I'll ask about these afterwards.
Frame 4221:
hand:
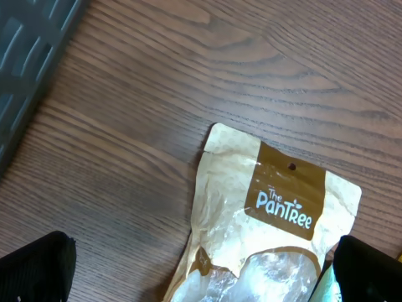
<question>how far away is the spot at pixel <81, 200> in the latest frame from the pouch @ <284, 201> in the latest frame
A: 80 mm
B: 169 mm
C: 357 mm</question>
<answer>B</answer>
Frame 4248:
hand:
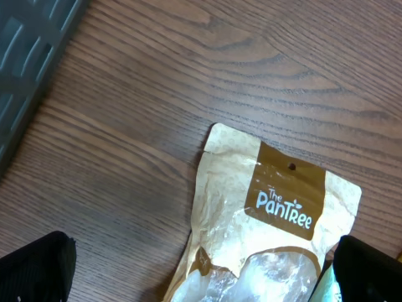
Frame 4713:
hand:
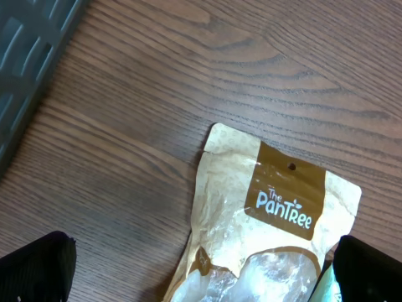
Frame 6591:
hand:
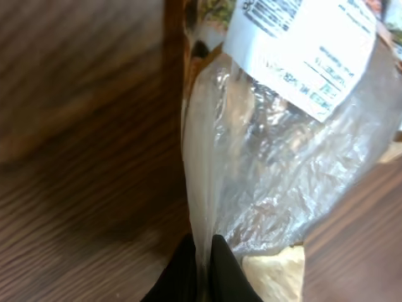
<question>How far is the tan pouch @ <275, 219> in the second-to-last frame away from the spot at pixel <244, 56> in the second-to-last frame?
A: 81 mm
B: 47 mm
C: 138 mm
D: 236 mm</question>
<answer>C</answer>
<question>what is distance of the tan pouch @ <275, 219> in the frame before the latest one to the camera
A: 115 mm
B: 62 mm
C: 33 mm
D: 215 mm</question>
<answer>D</answer>
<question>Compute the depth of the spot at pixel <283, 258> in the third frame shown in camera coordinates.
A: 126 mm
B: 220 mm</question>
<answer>B</answer>
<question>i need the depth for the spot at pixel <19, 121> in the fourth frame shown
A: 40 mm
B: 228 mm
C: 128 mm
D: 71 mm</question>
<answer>C</answer>
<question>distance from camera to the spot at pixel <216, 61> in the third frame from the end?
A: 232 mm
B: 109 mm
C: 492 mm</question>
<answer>A</answer>
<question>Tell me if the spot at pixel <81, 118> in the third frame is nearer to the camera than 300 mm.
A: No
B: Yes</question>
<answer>B</answer>
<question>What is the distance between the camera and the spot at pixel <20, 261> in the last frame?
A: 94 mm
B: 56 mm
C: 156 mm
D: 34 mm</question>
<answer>C</answer>
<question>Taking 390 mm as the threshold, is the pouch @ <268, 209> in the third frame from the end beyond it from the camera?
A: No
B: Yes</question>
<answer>A</answer>
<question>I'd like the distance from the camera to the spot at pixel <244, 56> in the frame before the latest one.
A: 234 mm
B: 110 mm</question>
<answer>A</answer>
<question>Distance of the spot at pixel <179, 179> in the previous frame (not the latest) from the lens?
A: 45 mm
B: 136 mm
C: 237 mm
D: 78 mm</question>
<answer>C</answer>
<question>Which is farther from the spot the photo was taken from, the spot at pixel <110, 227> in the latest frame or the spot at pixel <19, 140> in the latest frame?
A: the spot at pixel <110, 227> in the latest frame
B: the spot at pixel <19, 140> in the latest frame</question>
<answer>A</answer>
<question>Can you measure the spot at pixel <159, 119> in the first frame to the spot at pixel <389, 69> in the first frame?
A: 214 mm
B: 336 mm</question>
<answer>A</answer>
